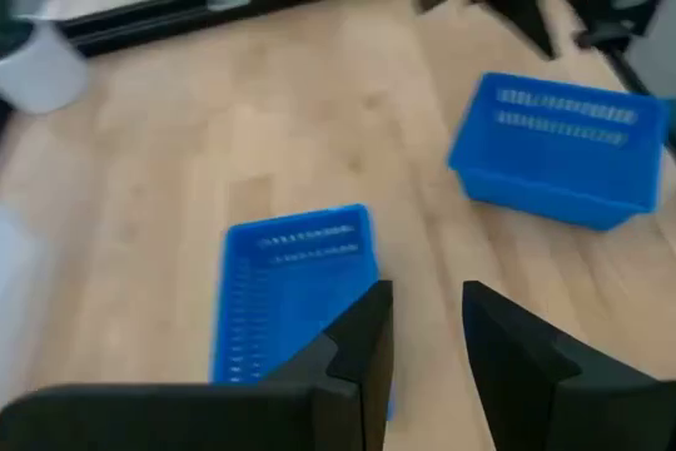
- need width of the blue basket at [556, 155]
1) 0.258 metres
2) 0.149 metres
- 2)
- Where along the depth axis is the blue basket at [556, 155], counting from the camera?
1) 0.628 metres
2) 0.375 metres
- 2)
